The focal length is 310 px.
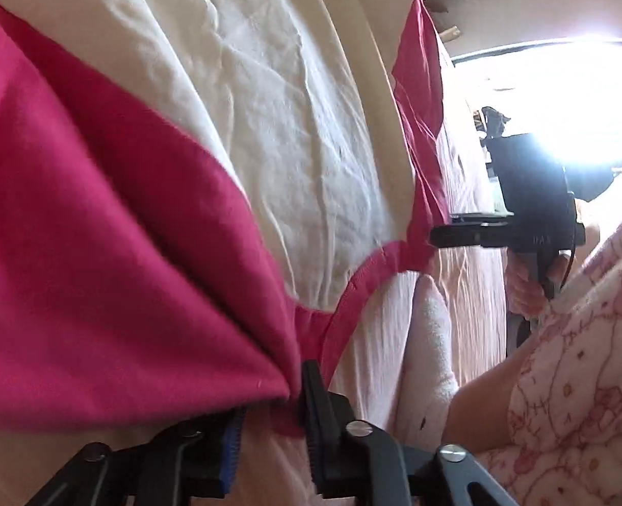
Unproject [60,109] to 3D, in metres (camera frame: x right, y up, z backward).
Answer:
(-0.069, 0.044, -0.062)

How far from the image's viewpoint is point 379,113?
218 millimetres

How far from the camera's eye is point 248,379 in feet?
0.288

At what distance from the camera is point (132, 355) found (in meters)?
0.071

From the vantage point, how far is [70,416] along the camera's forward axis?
55 mm

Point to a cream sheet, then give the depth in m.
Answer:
[251, 91], 0.133 m

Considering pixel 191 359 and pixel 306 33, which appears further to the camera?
pixel 306 33

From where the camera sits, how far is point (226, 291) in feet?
0.295

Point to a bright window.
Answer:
(582, 96)

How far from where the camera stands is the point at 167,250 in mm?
84

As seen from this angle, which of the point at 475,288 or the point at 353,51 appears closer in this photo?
the point at 353,51

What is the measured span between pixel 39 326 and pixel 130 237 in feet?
0.114

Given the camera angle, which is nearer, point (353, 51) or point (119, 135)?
point (119, 135)

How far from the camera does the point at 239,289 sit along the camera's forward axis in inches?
3.57

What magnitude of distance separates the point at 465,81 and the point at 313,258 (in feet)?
9.643

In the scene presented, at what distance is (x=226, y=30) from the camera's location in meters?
0.123

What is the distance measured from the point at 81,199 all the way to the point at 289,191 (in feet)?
0.322

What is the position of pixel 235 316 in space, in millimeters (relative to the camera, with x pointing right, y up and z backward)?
(-23, -19, -92)

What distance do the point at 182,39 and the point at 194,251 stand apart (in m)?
0.098
